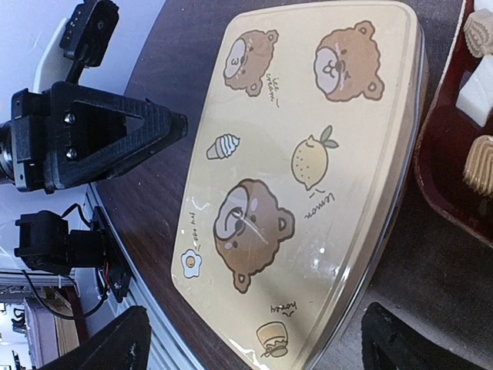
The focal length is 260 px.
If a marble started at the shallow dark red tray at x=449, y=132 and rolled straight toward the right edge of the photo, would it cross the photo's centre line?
No.
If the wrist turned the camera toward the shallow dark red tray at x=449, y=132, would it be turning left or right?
Right.
